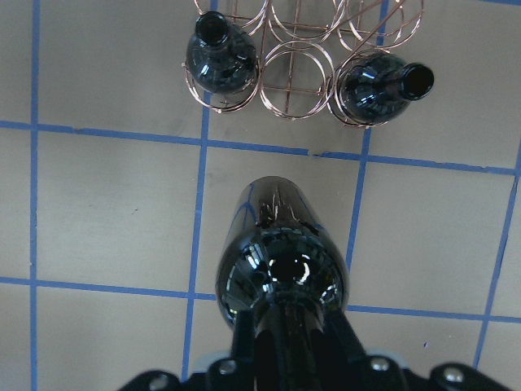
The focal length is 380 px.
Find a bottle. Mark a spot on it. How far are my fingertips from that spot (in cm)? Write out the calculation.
Where the fingertips would meet: at (290, 334), depth ≈ 16.0 cm
Bottle: at (226, 41), depth ≈ 28.9 cm
Ahead = object depth − fingertip depth = 28.9 − 16.0 = 12.9 cm
Right of the fingertips ≈ -4.0 cm
Down from the fingertips ≈ -17.7 cm
Total distance = √(ahead² + right² + down²) = √(12.9² + (-4.0)² + (-17.7)²) = 22.3 cm
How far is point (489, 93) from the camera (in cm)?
54.9
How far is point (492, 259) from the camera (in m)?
0.595
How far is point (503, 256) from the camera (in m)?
0.595
